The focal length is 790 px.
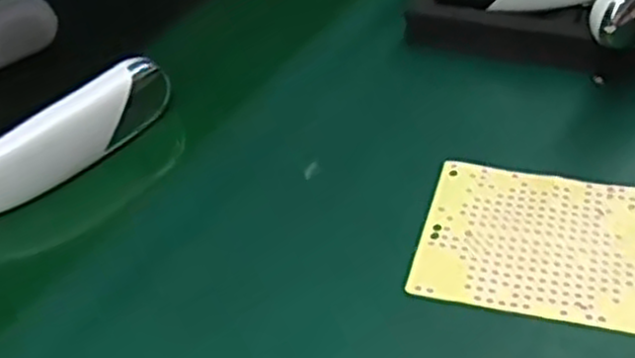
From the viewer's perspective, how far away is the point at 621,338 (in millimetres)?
419

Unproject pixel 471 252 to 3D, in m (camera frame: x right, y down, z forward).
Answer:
(0.093, 0.045, 0.475)

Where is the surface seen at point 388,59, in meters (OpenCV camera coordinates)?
(0.056, -0.093, 0.612)

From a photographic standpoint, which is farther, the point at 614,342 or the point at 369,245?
the point at 369,245

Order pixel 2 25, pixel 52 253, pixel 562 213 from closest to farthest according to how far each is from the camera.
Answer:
1. pixel 562 213
2. pixel 52 253
3. pixel 2 25

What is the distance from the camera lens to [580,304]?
0.438m

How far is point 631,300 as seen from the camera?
434 mm

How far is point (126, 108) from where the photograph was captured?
0.582 metres

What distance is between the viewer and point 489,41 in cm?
60.5

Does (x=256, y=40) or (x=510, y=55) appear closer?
(x=510, y=55)

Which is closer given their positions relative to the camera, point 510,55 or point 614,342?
point 614,342

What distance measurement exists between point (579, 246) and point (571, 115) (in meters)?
0.160

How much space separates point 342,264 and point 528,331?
0.392ft

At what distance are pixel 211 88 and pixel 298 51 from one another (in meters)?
0.080

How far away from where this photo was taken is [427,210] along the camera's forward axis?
19.93 inches

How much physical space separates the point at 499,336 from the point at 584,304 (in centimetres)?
5.5

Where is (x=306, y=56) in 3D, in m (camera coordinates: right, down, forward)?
(-0.008, -0.100, 0.649)

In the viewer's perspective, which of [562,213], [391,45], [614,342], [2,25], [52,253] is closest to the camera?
[614,342]

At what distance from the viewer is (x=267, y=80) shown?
2.134ft

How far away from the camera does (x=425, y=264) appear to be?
47.1cm

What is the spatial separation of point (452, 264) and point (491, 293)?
0.030m

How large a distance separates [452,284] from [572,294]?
0.069 meters

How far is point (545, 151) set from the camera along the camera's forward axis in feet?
1.914
